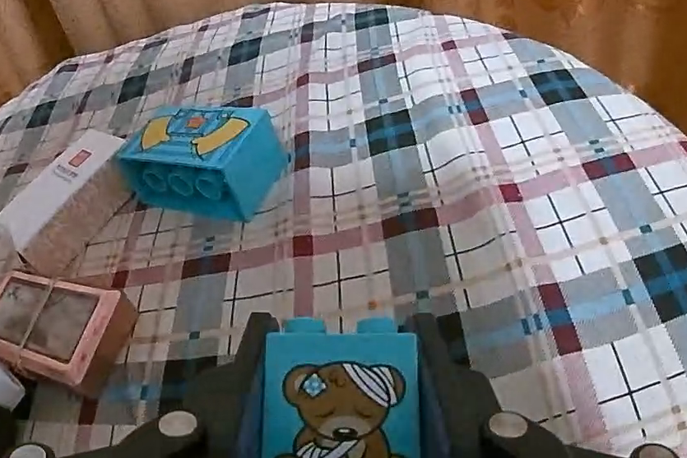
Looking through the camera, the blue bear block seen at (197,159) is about 19.6 cm away.
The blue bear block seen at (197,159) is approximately 4.8 cm in width.
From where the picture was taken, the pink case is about 16.7 cm away.
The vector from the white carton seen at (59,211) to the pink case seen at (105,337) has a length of 7.4 cm.
